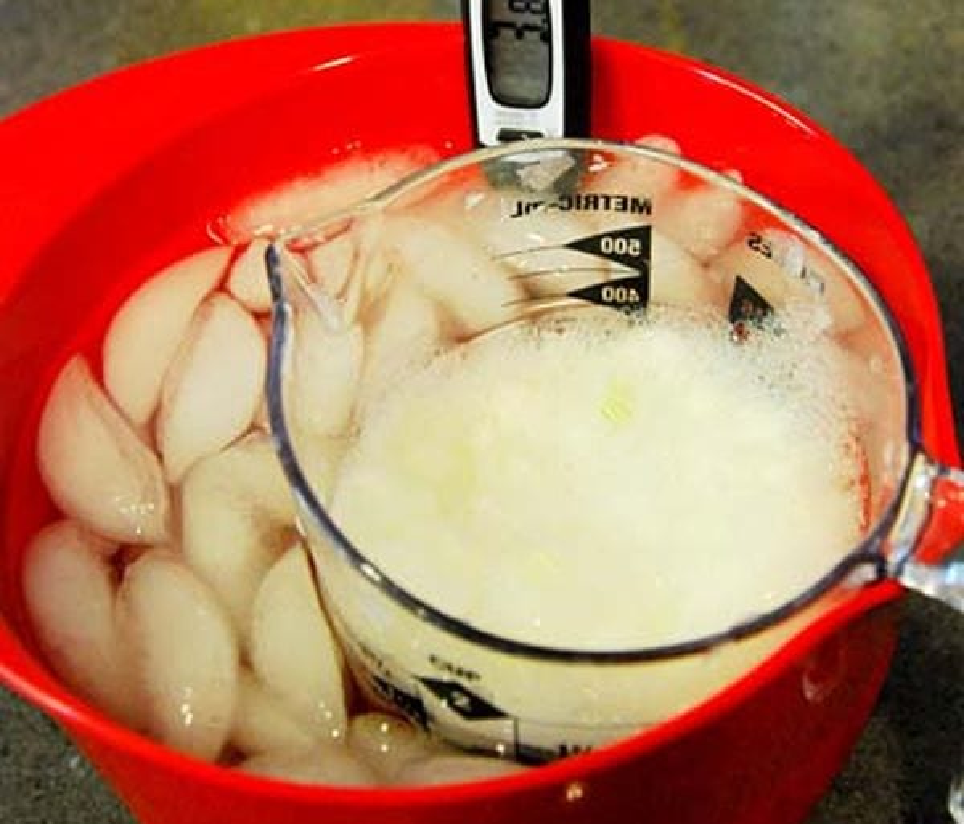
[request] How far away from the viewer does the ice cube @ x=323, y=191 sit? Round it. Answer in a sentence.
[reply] The depth at the ice cube @ x=323, y=191 is 59 cm.
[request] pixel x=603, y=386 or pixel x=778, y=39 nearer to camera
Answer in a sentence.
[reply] For pixel x=603, y=386 versus pixel x=778, y=39, closer to the camera is pixel x=603, y=386.
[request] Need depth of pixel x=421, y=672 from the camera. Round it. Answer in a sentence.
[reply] From the viewpoint of this photo, pixel x=421, y=672 is 48 cm away.
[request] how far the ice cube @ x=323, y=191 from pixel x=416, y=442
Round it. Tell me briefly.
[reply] Straight-line distance, the ice cube @ x=323, y=191 to pixel x=416, y=442: 9 cm.
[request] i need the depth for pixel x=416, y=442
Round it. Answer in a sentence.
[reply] Pixel x=416, y=442 lies at roughly 53 cm from the camera.
